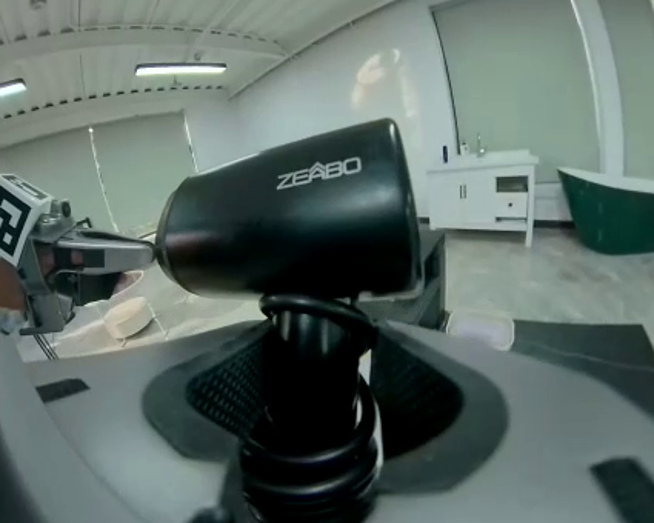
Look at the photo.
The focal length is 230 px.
Q: Find the distance between the surface at (146, 214) and the camera.
A: About 3.44 metres
Q: Could you figure out which of the surface at (205, 63) and the surface at (288, 140) is farther away?
A: The surface at (288, 140)
Q: How far from the camera would you say the surface at (223, 311) is?
A: About 1.94 metres
Q: Estimate the extra distance from the camera to the surface at (260, 63) compared with the surface at (502, 129).
A: About 1.06 metres
